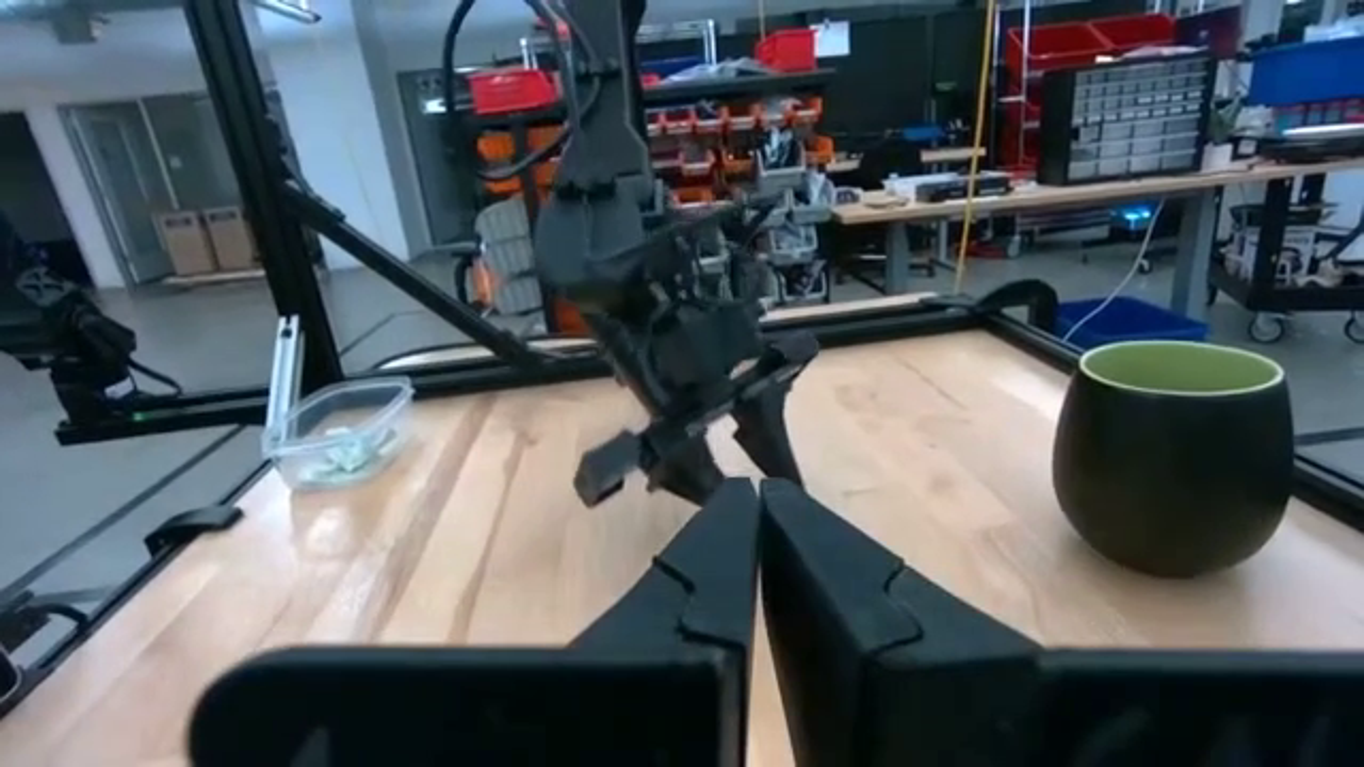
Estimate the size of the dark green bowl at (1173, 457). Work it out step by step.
Physical size ≈ 12.4 cm
Edges: (1173, 341), (1173, 576)
Size in pixels = 576 - 341 = 235 px
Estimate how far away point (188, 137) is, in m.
4.642
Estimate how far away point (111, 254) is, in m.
4.702
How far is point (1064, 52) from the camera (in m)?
3.458
